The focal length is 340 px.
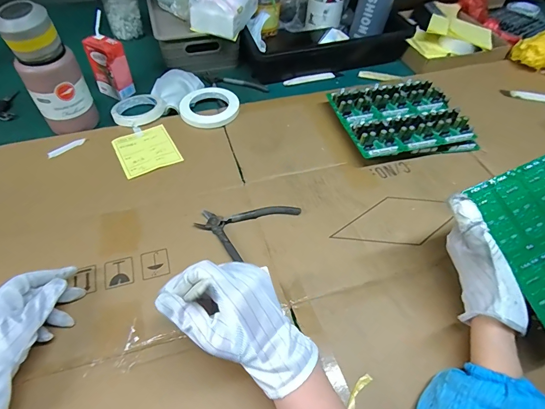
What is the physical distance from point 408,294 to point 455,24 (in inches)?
26.48

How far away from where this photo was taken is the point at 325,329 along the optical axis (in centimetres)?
40.4

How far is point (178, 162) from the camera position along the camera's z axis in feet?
1.81

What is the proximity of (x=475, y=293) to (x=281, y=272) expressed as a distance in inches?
8.49

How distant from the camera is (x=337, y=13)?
2.619ft

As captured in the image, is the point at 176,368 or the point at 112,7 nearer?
the point at 176,368

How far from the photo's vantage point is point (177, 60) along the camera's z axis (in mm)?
691

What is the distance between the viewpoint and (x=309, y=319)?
408 millimetres

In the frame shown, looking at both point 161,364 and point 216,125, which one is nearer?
point 161,364

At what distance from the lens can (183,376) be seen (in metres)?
0.36

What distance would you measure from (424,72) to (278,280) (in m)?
0.58

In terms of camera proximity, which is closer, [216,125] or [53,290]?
[53,290]

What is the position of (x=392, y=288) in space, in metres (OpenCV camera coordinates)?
(0.154, 0.108, 0.445)

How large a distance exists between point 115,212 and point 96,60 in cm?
33.6

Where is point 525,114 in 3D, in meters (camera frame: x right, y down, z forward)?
(0.491, -0.175, 0.687)

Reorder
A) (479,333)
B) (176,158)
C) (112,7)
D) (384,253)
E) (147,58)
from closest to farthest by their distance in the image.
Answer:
(479,333) < (384,253) < (176,158) < (112,7) < (147,58)

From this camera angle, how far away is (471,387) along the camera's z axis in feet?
1.04

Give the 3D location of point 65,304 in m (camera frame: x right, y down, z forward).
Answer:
(-0.250, 0.120, 0.389)

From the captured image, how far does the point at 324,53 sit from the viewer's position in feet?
2.38

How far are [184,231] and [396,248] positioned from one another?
29.8 cm

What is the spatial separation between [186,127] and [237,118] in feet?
0.32

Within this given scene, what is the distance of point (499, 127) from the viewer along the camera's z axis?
0.67 meters

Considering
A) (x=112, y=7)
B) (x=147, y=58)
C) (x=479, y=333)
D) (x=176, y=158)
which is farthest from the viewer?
(x=147, y=58)
